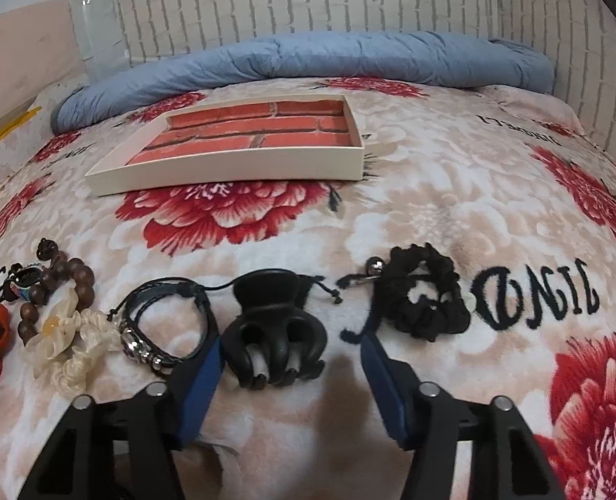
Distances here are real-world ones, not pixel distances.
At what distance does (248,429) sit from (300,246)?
12.6cm

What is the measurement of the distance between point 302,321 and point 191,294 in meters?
0.086

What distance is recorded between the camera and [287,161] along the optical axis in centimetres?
23.9

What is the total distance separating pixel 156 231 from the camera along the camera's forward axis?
0.696 feet

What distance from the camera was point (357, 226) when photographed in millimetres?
207

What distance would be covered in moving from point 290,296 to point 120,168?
25.7cm

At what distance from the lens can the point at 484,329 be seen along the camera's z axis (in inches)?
5.19

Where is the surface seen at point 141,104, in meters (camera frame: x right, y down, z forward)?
(-0.557, -0.514, 0.703)

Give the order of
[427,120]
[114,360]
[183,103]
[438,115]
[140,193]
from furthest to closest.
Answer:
[183,103] > [438,115] > [427,120] > [140,193] > [114,360]

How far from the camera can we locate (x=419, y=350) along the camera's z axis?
0.127m

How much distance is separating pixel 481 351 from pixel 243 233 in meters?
0.183

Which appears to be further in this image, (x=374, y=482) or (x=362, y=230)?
(x=362, y=230)

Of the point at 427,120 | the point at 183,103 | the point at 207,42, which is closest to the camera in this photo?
the point at 427,120

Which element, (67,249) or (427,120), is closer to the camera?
(67,249)

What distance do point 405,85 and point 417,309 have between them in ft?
2.429

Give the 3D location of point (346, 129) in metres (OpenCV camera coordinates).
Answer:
(0.054, -0.167, 0.349)

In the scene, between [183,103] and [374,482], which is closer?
[374,482]

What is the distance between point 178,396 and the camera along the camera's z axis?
0.217ft

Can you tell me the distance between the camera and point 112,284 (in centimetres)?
17.0

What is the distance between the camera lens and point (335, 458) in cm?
9.1

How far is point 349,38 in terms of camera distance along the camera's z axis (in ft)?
2.196

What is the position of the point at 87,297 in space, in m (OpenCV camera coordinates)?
(-0.164, 0.033, 0.151)

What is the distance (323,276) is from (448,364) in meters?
0.092
